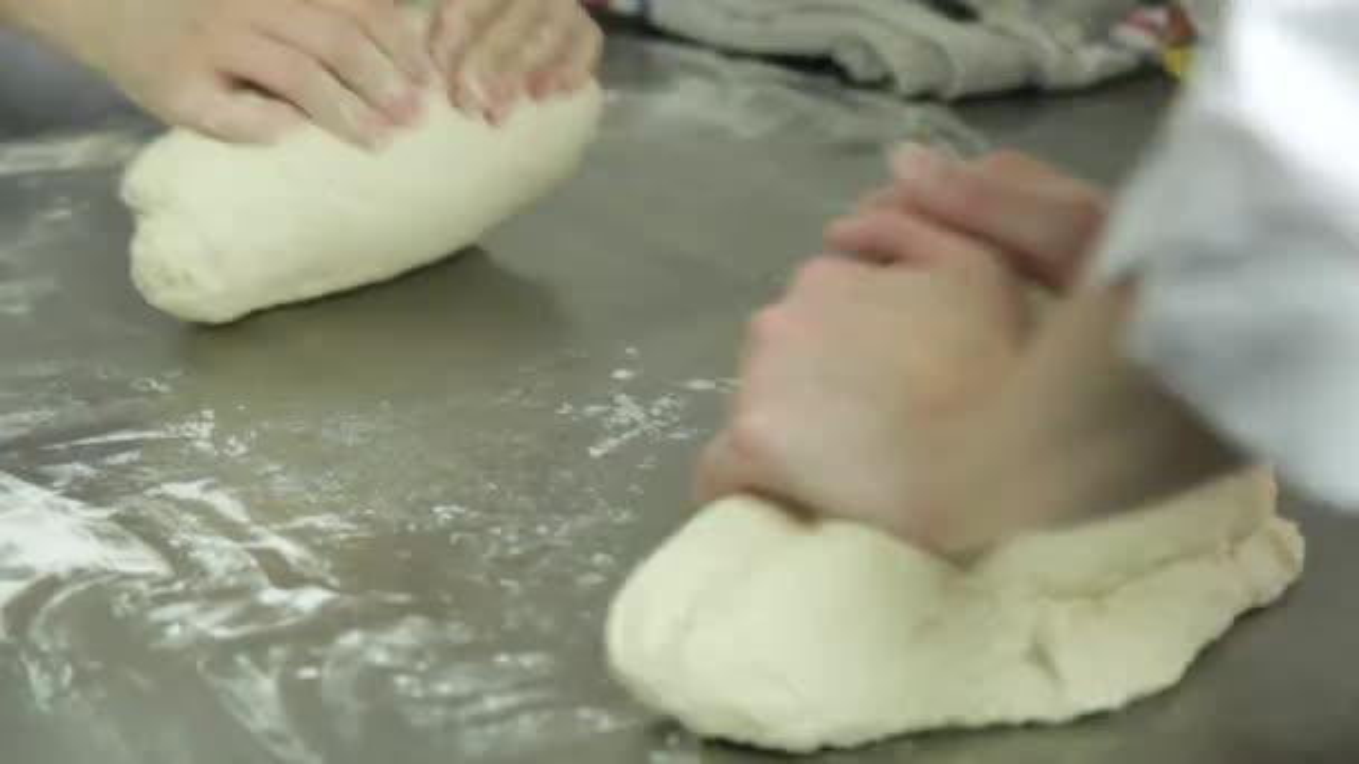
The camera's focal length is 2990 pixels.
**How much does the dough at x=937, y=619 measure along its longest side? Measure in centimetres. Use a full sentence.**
The actual length of the dough at x=937, y=619 is close to 25.0cm.

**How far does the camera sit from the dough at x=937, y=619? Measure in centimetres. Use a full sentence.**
Looking through the camera, the dough at x=937, y=619 is about 109.2cm away.

